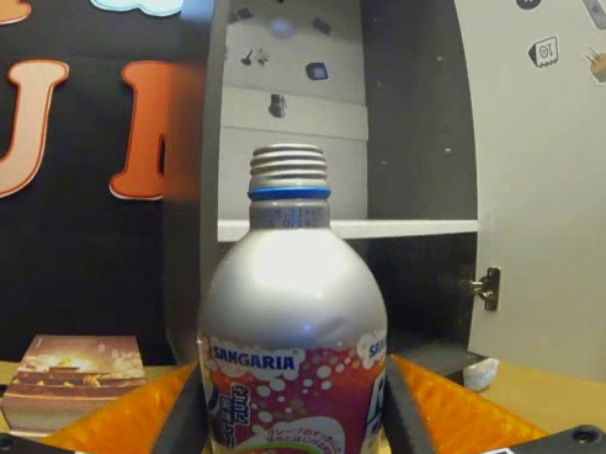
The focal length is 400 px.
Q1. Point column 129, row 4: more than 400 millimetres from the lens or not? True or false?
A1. True.

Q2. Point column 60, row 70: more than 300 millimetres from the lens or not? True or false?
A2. True.

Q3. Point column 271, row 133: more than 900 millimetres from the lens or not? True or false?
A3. False.

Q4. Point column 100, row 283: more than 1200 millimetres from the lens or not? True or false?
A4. False.

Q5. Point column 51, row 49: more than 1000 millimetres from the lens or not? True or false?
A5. False.

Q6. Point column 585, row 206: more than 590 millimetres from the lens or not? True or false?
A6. False.

